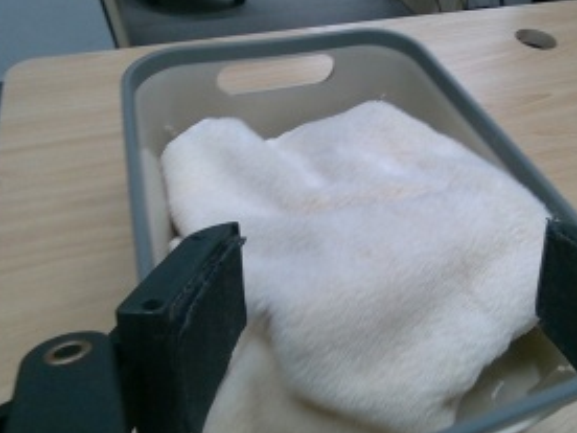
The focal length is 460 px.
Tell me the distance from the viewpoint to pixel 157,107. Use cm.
31 cm.
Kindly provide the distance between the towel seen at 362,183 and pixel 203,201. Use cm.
9 cm.
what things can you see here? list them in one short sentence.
i can see a fluffy white towel in a plastic bin, a wooden table and two black gripper fingers.
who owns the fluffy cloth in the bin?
i can't tell who owns it from the photo.
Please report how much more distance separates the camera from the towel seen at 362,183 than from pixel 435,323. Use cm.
7 cm.
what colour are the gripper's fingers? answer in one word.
black
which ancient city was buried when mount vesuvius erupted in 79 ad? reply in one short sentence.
pompeii was buried by the eruption, along with nearby towns like herculaneum.
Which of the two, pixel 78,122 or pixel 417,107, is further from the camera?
Pixel 78,122.
